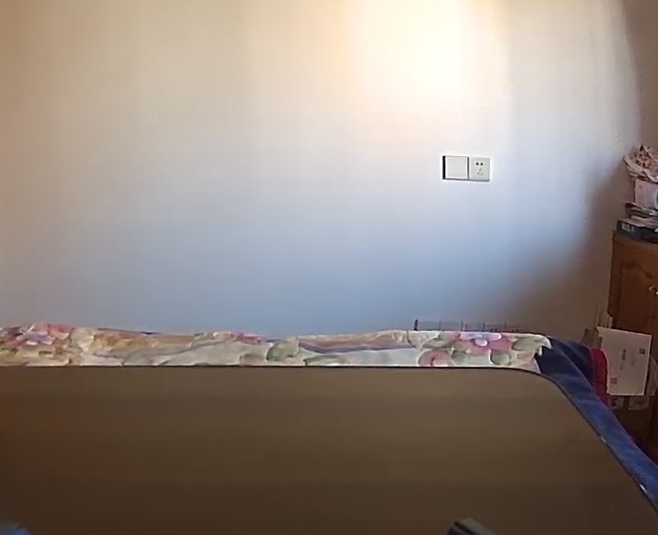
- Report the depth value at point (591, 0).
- 2.10 m
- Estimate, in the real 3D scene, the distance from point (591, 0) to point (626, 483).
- 2.25 m
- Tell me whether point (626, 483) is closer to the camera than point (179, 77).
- yes
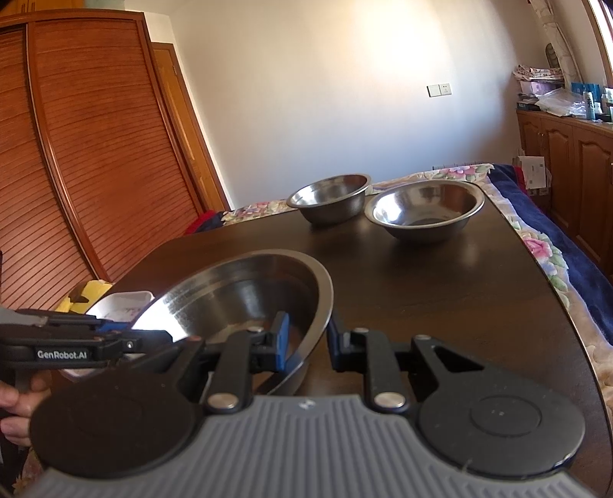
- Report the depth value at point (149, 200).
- 1.15 m
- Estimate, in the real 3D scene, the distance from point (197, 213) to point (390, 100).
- 1.51 m
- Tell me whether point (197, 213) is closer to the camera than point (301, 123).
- yes
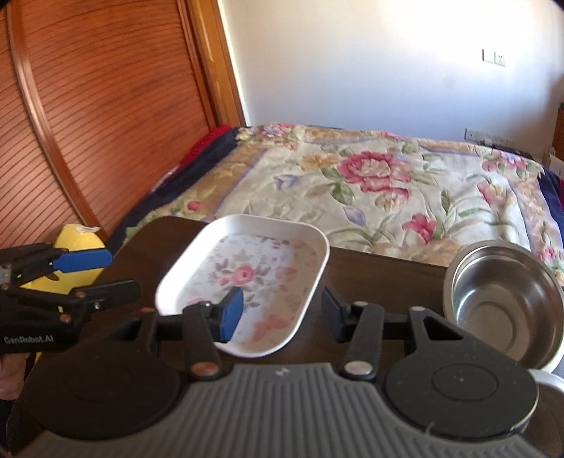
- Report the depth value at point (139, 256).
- 0.31 m
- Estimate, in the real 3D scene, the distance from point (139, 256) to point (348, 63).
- 1.78 m
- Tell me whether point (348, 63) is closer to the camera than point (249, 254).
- no
